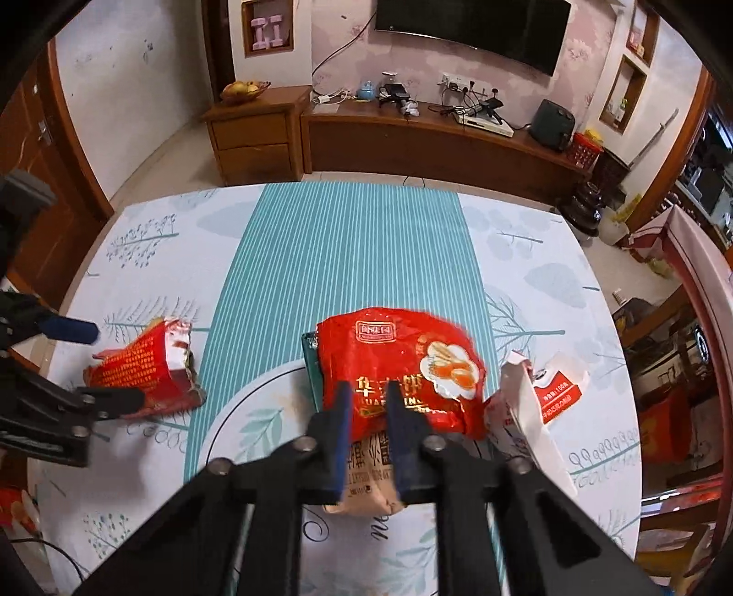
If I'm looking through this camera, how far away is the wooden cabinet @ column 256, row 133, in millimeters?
approximately 1053 millimeters
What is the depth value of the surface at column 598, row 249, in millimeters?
approximately 1319 millimeters
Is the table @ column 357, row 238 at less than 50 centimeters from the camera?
yes
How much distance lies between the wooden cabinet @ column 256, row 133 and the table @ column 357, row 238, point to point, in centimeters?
approximately 124.2 centimeters
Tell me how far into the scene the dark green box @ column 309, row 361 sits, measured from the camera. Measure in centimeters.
approximately 15.3 centimeters
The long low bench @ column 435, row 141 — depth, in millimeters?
approximately 1195 millimeters
